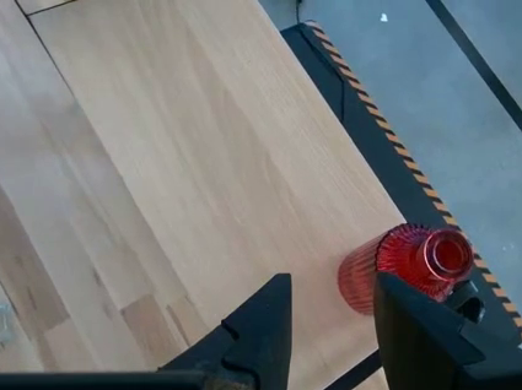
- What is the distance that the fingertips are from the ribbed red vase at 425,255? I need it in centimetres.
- 13.0 centimeters, roughly.
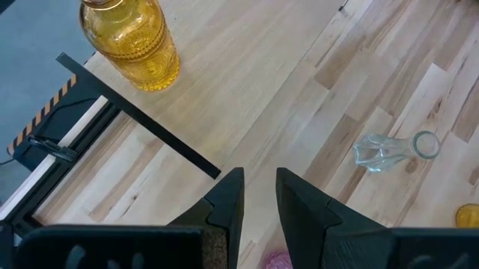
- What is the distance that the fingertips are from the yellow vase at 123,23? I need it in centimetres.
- 16.0 centimeters, roughly.
